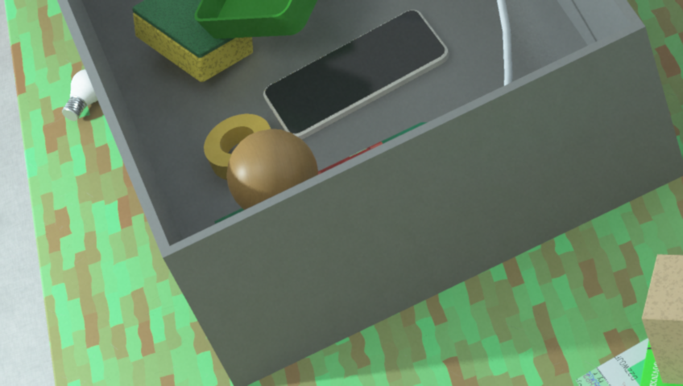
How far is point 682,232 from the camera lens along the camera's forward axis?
5.841 feet

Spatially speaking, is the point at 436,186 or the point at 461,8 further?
the point at 461,8

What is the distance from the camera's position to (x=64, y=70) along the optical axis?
6.987 feet

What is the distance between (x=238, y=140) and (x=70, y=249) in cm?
17.5

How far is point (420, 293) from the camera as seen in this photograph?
5.924 ft

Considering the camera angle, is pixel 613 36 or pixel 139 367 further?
pixel 139 367

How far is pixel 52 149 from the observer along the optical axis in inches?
81.16

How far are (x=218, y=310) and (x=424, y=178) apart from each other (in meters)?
0.19

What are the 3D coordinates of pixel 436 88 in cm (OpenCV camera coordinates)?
(8.3, -9.0, 196.2)

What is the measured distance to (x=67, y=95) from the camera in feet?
6.91

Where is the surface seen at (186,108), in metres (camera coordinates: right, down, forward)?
(-0.139, -0.076, 2.040)

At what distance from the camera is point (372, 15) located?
2.05 m

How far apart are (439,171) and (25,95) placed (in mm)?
548

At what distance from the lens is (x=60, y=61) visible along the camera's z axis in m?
2.14

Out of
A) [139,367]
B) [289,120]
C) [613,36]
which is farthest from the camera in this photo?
[289,120]

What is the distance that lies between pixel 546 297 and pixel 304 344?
0.641 feet

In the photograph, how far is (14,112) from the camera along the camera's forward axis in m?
3.13
